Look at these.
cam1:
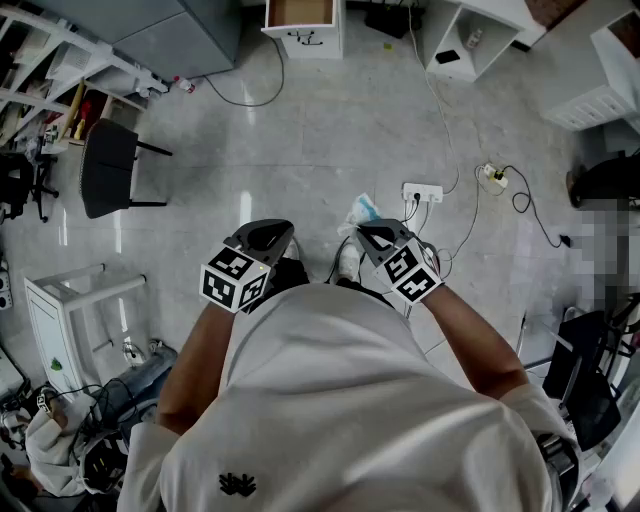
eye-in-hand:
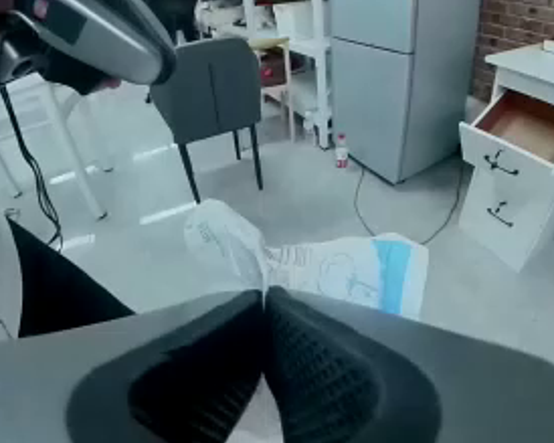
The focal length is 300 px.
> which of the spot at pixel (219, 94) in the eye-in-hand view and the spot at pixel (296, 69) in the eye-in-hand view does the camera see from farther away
spot at pixel (296, 69) in the eye-in-hand view
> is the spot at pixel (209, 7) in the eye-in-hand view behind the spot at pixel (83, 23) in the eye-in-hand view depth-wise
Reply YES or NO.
YES
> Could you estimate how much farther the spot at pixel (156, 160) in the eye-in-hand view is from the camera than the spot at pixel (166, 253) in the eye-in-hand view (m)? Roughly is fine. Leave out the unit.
0.6
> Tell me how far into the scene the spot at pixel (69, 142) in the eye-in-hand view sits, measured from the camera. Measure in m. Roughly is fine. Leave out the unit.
1.3
